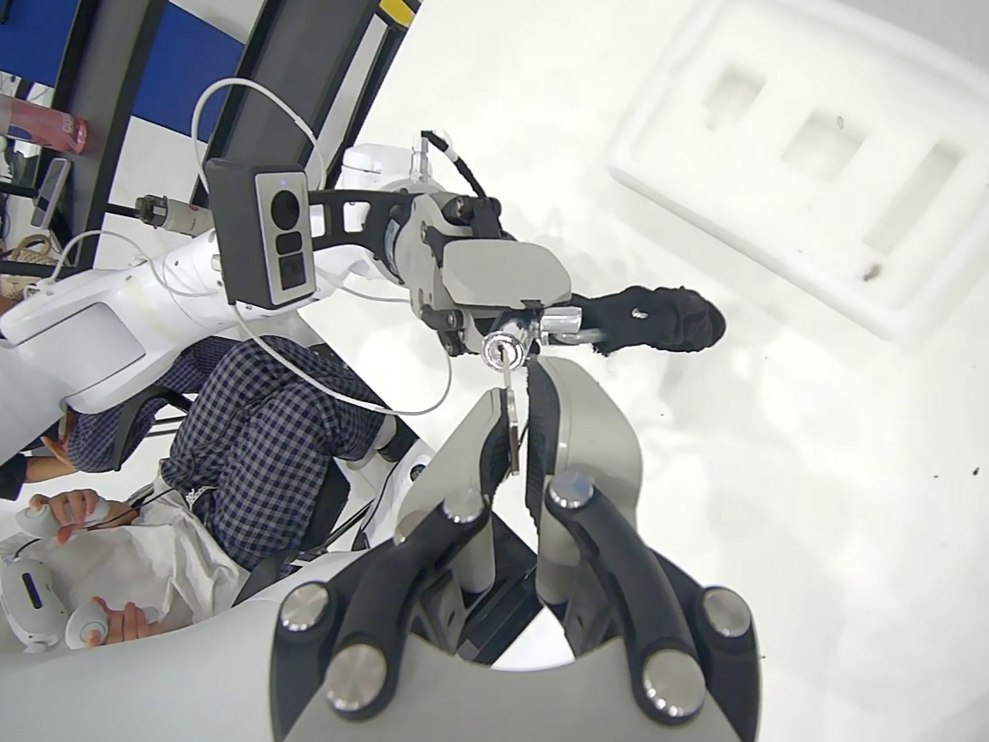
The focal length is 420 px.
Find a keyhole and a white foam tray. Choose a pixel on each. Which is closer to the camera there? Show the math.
Keyhole: at (500, 348), depth ≈ 17.1 cm
White foam tray: at (827, 144), depth ≈ 33.7 cm
Compare the depths: 17.1 < 33.7
Answer: keyhole
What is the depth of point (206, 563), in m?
0.80
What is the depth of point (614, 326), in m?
0.18
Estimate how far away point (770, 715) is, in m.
0.42
